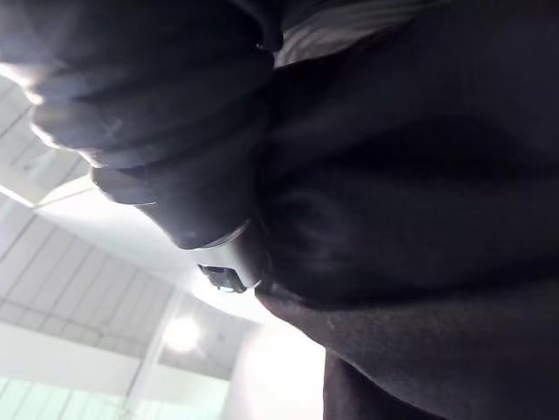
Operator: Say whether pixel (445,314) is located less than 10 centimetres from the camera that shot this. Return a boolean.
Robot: true
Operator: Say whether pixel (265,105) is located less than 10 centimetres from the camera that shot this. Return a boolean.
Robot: true
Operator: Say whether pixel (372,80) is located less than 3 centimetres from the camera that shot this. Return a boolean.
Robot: false
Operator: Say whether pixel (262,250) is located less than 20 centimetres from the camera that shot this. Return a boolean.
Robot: true
